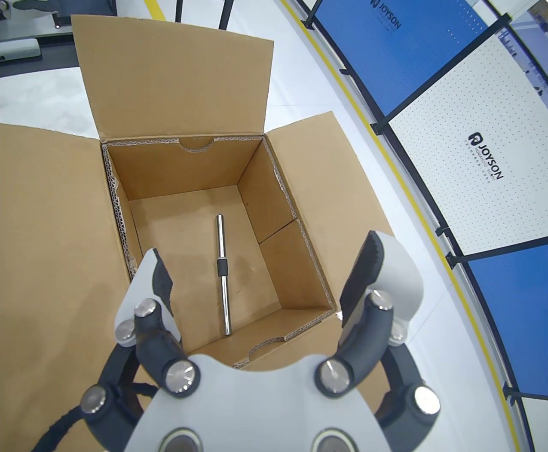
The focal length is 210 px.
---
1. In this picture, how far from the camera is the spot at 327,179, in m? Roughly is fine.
0.3 m.
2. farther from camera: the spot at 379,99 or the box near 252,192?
The spot at 379,99.
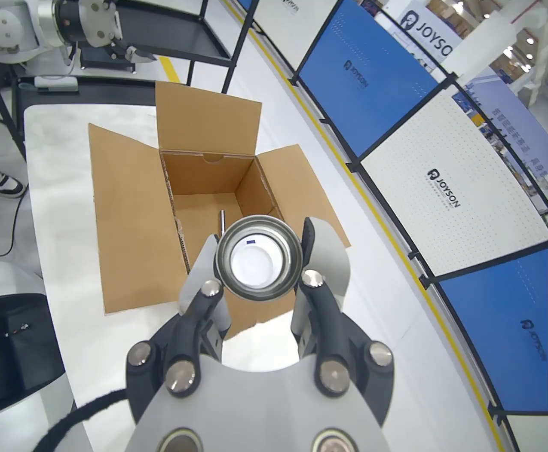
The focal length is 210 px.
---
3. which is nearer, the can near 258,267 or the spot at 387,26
The can near 258,267.
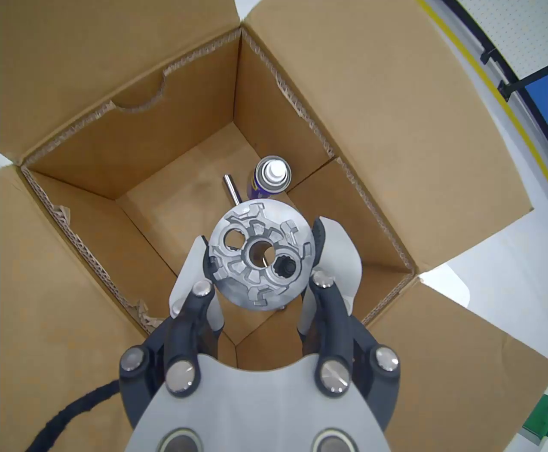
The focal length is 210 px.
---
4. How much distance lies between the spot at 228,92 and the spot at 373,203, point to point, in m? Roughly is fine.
0.2 m.
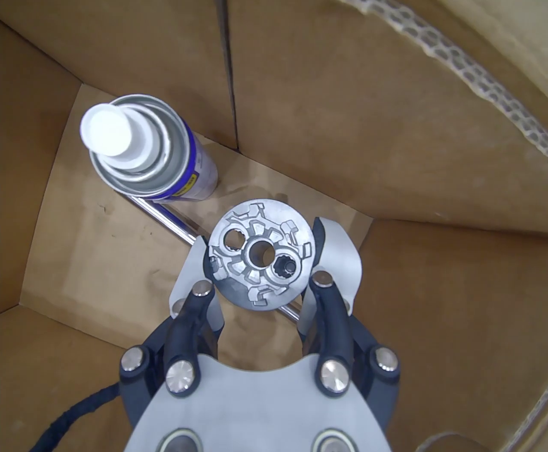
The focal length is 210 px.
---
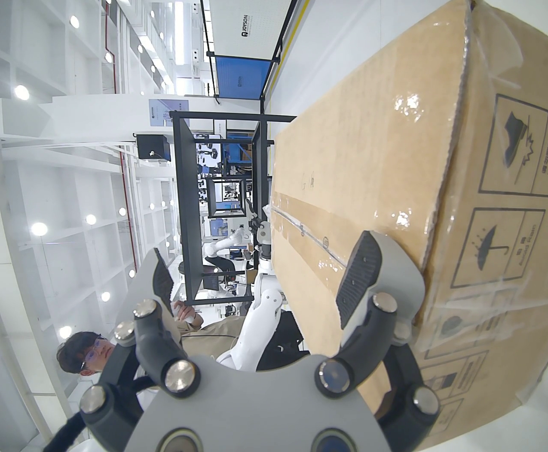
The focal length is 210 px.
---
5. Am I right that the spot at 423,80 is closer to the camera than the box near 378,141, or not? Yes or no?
Yes.
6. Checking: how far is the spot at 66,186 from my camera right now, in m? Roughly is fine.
3.2 m.
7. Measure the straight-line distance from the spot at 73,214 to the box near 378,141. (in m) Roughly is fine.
4.7 m.
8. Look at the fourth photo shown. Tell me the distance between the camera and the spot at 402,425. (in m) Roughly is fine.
0.1 m.
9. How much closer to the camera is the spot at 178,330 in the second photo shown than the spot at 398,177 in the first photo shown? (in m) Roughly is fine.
1.8 m.
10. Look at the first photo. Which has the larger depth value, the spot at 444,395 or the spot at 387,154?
The spot at 387,154.
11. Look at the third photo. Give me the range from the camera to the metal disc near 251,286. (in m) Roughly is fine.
0.1 m.
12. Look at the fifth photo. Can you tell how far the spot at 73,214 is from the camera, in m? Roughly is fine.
3.3 m.
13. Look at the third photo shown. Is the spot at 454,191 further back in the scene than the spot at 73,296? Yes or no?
Yes.
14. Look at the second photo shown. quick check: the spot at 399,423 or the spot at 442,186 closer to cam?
The spot at 399,423.
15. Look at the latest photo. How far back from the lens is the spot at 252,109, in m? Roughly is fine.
3.7 m.
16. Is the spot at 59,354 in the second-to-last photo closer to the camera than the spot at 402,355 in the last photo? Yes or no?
No.
